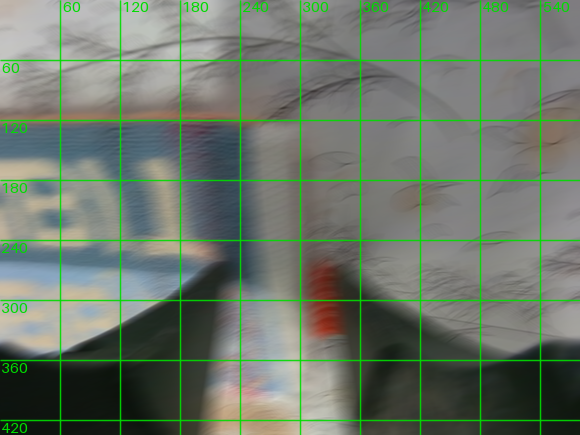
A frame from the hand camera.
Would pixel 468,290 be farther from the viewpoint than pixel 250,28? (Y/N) Y
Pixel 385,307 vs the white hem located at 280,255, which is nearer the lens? Pixel 385,307
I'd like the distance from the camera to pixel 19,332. 20.1 centimeters
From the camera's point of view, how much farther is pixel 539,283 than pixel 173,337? 6.0 centimeters
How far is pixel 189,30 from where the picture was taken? 12.8 centimeters
